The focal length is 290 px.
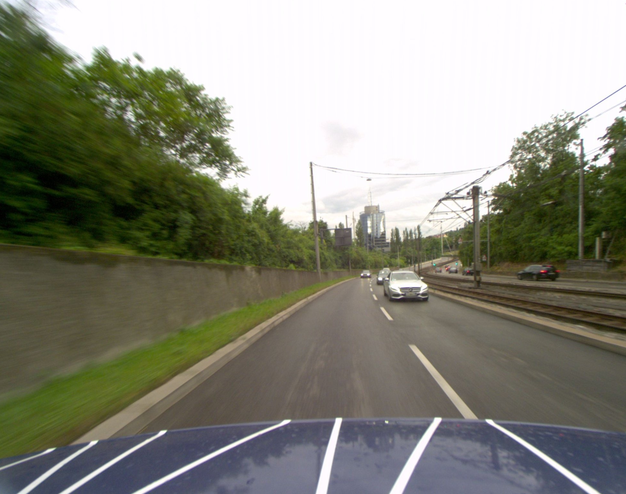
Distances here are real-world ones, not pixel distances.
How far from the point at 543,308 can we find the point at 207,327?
39.2 feet

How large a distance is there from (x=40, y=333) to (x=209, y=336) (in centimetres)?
305

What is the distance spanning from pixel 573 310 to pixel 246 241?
13419mm

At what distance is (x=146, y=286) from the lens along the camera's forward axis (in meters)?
5.71

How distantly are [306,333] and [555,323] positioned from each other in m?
7.21

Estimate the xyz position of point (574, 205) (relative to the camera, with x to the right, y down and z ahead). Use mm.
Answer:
(27222, -4371, 28543)

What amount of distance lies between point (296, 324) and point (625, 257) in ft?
90.4

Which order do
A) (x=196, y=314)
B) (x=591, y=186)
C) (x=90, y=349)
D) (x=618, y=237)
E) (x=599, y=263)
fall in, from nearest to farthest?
1. (x=90, y=349)
2. (x=196, y=314)
3. (x=599, y=263)
4. (x=618, y=237)
5. (x=591, y=186)

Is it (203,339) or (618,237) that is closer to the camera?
(203,339)

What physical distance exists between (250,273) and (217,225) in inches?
85.3

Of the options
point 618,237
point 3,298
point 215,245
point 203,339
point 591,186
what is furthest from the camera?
point 591,186

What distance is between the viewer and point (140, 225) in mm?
8098

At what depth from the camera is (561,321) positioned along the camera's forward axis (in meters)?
7.67

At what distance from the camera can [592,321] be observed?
321 inches

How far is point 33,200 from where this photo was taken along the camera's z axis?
543cm

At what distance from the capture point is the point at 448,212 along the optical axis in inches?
764

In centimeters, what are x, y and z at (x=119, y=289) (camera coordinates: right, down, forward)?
(-312, 72, 506)

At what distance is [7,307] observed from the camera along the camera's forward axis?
348 centimetres

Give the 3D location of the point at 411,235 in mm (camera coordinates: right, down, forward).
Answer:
(14969, -1603, 43200)

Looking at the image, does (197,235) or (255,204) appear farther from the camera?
(255,204)

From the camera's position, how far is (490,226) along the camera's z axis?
4839 centimetres

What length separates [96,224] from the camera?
7.07 m
